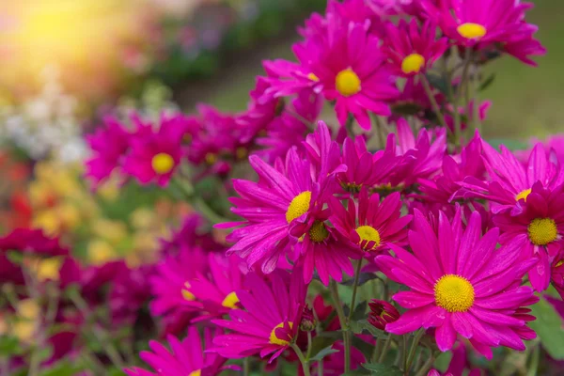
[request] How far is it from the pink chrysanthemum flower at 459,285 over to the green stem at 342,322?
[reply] around 53 millimetres
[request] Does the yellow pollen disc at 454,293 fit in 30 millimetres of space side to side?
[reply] yes
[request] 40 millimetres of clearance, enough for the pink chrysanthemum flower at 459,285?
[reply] no
